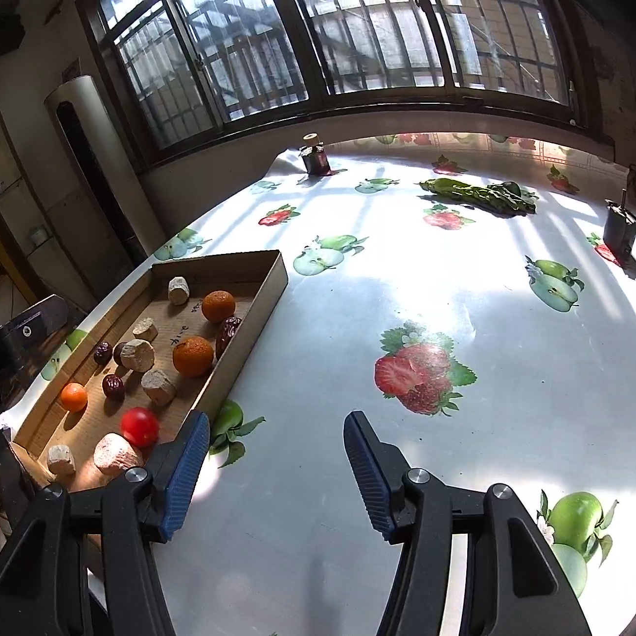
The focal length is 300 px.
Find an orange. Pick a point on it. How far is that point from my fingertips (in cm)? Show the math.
Where the fingertips would meet: pixel (277, 420), depth ≈ 12.9 cm
Orange: pixel (193, 354), depth ≈ 23.7 cm
Forward = object depth - fingertip depth = 23.7 - 12.9 = 10.8 cm
Right of the fingertips ≈ -6.6 cm
Down from the fingertips ≈ -2.3 cm
Total distance = √(forward² + right² + down²) = √(10.8² + (-6.6)² + (-2.3)²) = 12.9 cm
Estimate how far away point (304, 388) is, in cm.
21.6
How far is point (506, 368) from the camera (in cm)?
16.9
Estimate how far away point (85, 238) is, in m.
1.659
